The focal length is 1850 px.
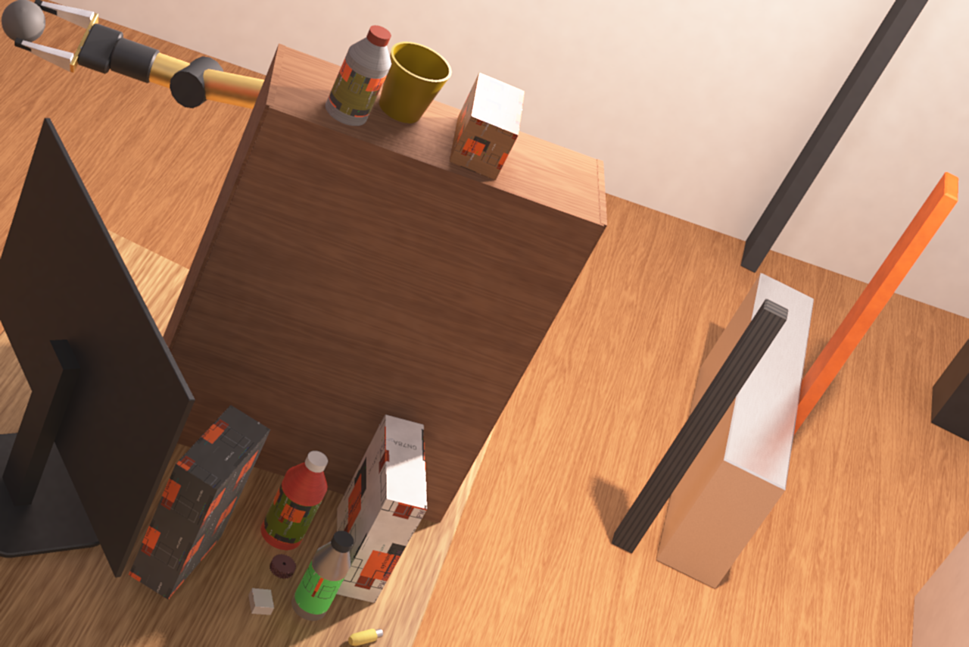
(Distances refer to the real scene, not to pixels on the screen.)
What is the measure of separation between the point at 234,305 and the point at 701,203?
3.078 metres

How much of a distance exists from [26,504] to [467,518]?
5.710 feet

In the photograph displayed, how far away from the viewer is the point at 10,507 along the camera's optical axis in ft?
8.462

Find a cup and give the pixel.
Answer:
[412, 81]

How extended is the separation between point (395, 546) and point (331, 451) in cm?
23.2

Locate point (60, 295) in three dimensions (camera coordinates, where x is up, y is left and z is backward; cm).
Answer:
(3.7, 56.8, -248.6)

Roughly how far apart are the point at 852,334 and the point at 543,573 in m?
0.915

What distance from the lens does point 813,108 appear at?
5332 mm

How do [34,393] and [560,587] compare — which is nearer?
[34,393]

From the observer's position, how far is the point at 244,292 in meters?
2.634

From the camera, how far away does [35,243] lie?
8.350 ft

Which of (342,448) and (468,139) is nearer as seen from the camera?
(468,139)

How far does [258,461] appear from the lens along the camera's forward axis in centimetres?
283.7

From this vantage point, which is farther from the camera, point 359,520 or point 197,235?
point 197,235

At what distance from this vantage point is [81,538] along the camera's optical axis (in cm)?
259.0

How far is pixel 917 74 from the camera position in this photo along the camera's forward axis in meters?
5.261

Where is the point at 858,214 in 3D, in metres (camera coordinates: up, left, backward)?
(0.326, -1.122, -5.567)

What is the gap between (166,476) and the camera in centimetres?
275.6

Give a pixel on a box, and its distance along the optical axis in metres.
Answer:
(383, 506), 2.603 metres
